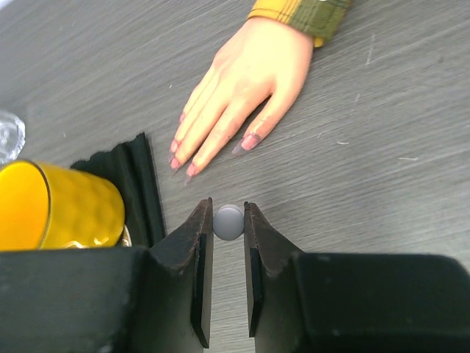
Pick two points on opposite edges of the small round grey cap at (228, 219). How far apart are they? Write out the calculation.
Actual size: about 1.7 cm
Opposite edges: (228, 204), (228, 240)
Apparent size = 240 - 204 = 36 px
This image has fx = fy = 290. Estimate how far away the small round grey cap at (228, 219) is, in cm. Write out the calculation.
Depth = focal length * actual size / apparent size = 290 * 1.7 / 36 = 13.7 cm
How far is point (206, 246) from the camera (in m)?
0.110
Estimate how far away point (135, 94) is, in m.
0.314
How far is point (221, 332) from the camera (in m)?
0.234
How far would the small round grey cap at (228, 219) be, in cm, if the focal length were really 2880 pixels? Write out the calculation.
Depth = focal length * actual size / apparent size = 2880 * 1.7 / 36 = 136.0 cm
